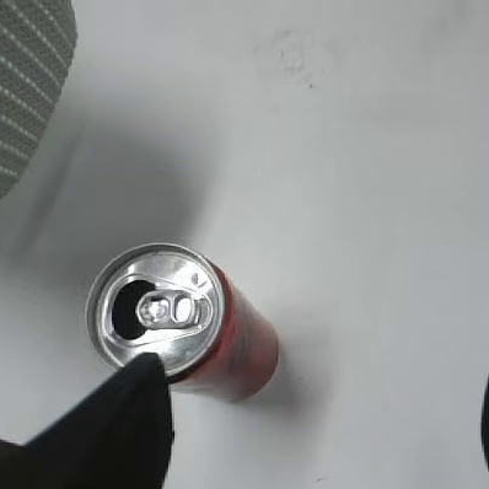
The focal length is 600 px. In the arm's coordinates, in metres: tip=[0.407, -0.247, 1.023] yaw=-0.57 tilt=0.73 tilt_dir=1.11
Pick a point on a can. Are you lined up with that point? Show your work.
Can: pixel (240, 350)
Going straight down, the gripper lands at: (361, 438)
Gap right in the image ≈ -0.050 m
Gap up in the image ≈ 0.035 m
Image right, in the arm's axes = (cos(yaw), sin(yaw)) = (cos(-0.57), sin(-0.57)) = (0.842, -0.540)
Image up, in the arm's axes = (-sin(yaw), cos(yaw)) = (0.540, 0.842)
Move = gap right × image right + gap up × image up = -0.050 × (0.842, -0.540) + 0.035 × (0.540, 0.842) = (-0.023, 0.056) m
Goal = tip + move = (0.407, -0.247) + (-0.023, 0.056) = (0.384, -0.191) m
Length of the move = √((-0.023)² + 0.056²) = 0.061 m
Lined up (within 0.02 m)? 0.061 ≥ 0.02, so no
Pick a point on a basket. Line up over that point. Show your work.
Basket: pixel (0, 100)
Going straight down, the gripper lands at: (361, 438)
Gap right in the image ≈ -0.144 m
Gap up in the image ≈ 0.134 m
Image right, in the arm's axes = (cos(yaw), sin(yaw)) = (cos(-0.57), sin(-0.57)) = (0.842, -0.540)
Image up, in the arm's axes = (-sin(yaw), cos(yaw)) = (0.540, 0.842)
Move = gap right × image right + gap up × image up = -0.144 × (0.842, -0.540) + 0.134 × (0.540, 0.842) = (-0.049, 0.191) m
Goal = tip + move = (0.407, -0.247) + (-0.049, 0.191) = (0.358, -0.056) m
Length of the move = √((-0.049)² + 0.191²) = 0.197 m
Lined up already (within 0.02 m)? 0.197 ≥ 0.02, so no
